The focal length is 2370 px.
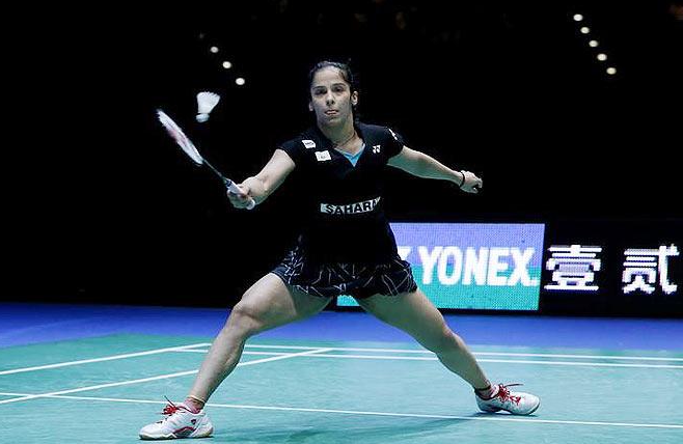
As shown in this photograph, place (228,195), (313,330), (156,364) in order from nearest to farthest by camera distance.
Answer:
(228,195) → (156,364) → (313,330)

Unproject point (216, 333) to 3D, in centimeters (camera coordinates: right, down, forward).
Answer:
(-112, 100, 2122)

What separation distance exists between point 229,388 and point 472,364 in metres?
2.74

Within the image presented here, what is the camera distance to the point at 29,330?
21.5m

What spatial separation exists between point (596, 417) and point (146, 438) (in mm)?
2516

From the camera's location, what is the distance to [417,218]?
25016mm

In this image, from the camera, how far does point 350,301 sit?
1007 inches

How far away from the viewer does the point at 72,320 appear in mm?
23718

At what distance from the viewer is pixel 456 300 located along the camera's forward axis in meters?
24.7

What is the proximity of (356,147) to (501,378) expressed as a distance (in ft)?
15.7

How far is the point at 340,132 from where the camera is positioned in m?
10.2

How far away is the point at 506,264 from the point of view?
2437cm

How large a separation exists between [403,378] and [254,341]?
495 cm

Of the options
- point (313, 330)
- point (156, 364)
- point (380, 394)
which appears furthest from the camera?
point (313, 330)

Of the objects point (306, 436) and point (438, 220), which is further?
point (438, 220)

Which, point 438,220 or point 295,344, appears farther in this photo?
point 438,220

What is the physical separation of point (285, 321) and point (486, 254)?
570 inches

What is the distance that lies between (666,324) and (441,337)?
12.6 m

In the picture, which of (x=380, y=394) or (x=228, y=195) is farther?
(x=380, y=394)

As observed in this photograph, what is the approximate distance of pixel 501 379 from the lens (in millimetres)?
14656

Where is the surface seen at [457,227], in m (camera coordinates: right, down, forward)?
(1.21, 0.06, 24.77)

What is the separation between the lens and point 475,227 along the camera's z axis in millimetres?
24687

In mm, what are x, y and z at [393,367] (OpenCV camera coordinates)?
(344, 956, 15523)
